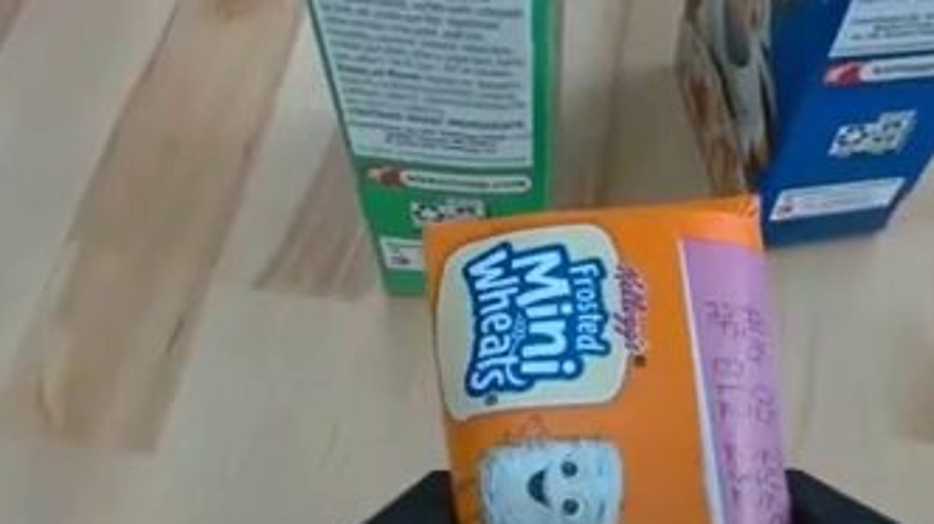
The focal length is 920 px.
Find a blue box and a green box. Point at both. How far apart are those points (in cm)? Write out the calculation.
Blue box: at (867, 18), depth ≈ 17.5 cm
Green box: at (423, 46), depth ≈ 15.7 cm
Difference across the image ≈ 8.3 cm
Depth difference = 17.5 - 15.7 = 1.8 cm
Distance = √(difference across the image² + depth difference²) = √(8.3² + 1.8²) = 8.5 cm
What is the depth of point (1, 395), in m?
0.226
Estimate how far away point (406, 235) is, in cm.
21.2
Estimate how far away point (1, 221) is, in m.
0.248
